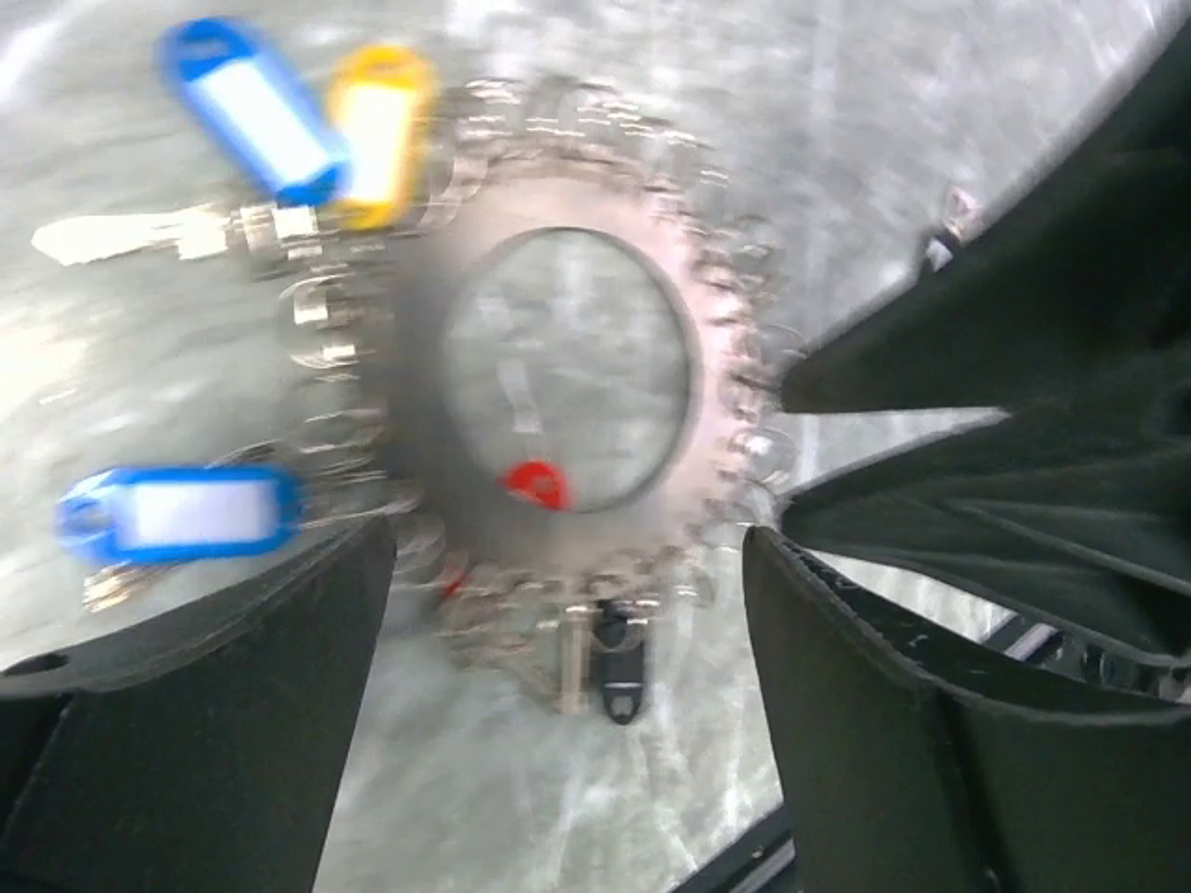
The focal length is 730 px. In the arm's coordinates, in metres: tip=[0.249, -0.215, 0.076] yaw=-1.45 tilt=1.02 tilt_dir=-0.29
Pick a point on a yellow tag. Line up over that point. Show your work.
Yellow tag: at (382, 88)
Going straight down, the gripper lands at: (446, 515)
Gap right in the image ≈ -0.021 m
Gap up in the image ≈ 0.113 m
Image right, in the arm's axes = (cos(yaw), sin(yaw)) = (cos(-1.45), sin(-1.45)) = (0.121, -0.993)
Image up, in the arm's axes = (-sin(yaw), cos(yaw)) = (0.993, 0.121)
Move = gap right · image right + gap up · image up = -0.021 · (0.121, -0.993) + 0.113 · (0.993, 0.121) = (0.110, 0.035) m
Target = tip + move = (0.249, -0.215) + (0.110, 0.035) = (0.359, -0.180) m
Distance to move = √(0.110² + 0.035²) = 0.115 m
Already lined up (within 0.02 m)? 0.115 ≥ 0.02, so no
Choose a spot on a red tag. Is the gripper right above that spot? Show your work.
Red tag: at (535, 482)
Going straight down, the gripper lands at: (446, 515)
Gap right in the image ≈ 0.026 m
Gap up in the image ≈ 0.009 m
Image right, in the arm's axes = (cos(yaw), sin(yaw)) = (cos(-1.45), sin(-1.45)) = (0.121, -0.993)
Image up, in the arm's axes = (-sin(yaw), cos(yaw)) = (0.993, 0.121)
Move = gap right · image right + gap up · image up = 0.026 · (0.121, -0.993) + 0.009 · (0.993, 0.121) = (0.012, -0.025) m
Target = tip + move = (0.249, -0.215) + (0.012, -0.025) = (0.261, -0.240) m
Distance to move = √(0.012² + (-0.025)²) = 0.028 m
Lined up (within 0.02 m)? 0.028 ≥ 0.02, so no
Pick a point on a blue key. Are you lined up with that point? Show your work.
Blue key: at (229, 75)
Going straight down, the gripper lands at: (446, 515)
Gap right in the image ≈ -0.058 m
Gap up in the image ≈ 0.108 m
Image right, in the arm's axes = (cos(yaw), sin(yaw)) = (cos(-1.45), sin(-1.45)) = (0.121, -0.993)
Image up, in the arm's axes = (-sin(yaw), cos(yaw)) = (0.993, 0.121)
Move = gap right · image right + gap up · image up = -0.058 · (0.121, -0.993) + 0.108 · (0.993, 0.121) = (0.100, 0.071) m
Target = tip + move = (0.249, -0.215) + (0.100, 0.071) = (0.349, -0.144) m
Distance to move = √(0.100² + 0.071²) = 0.123 m
Lined up (within 0.02 m)? 0.123 ≥ 0.02, so no
